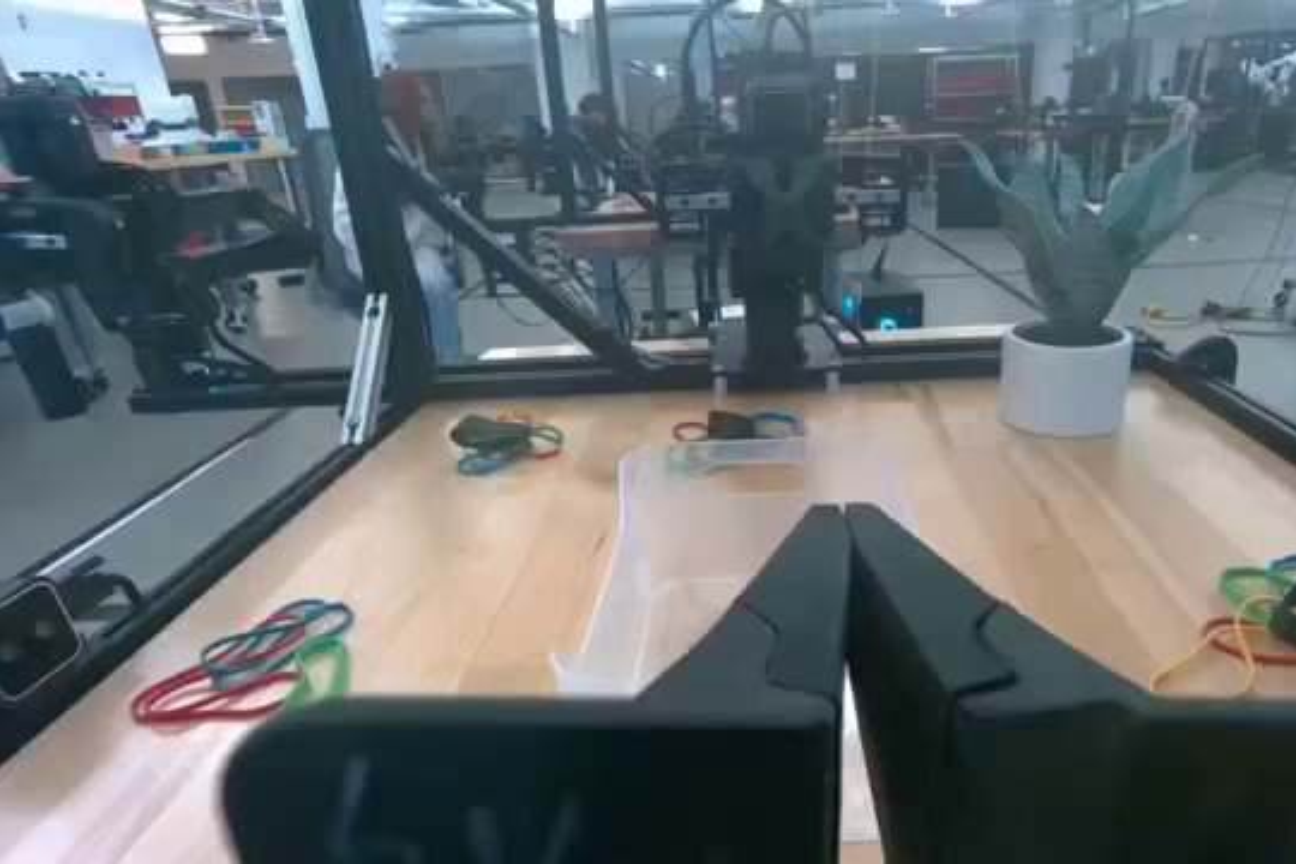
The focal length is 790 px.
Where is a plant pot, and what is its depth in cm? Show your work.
Pixel: (1066, 368)
Endpoints: (1001, 374), (1125, 384)
Apparent size = sqrt((1125 - 1001)^2 + (384 - 374)^2) = 124 px
Real size ≈ 9.5 cm
Distance from the camera = focal length * real size / apparent size = 790 * 9.5 / 124 = 60.5 cm
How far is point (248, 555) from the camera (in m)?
0.501
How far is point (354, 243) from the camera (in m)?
0.744
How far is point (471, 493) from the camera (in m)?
0.573
